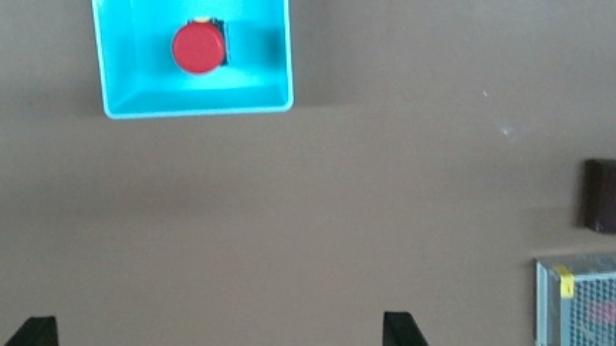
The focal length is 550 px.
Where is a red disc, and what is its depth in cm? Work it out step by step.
Pixel: (199, 47)
Endpoints: (199, 19), (199, 74)
Apparent size = 74 - 19 = 55 px
Real size ~ 4.0 cm
Distance = focal length * real size / apparent size = 550 * 4.0 / 55 = 40.0 cm
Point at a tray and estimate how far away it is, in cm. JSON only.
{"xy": [119, 58], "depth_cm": 44.4}
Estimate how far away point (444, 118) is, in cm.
47.7
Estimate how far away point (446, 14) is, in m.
0.460
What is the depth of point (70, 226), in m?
0.511
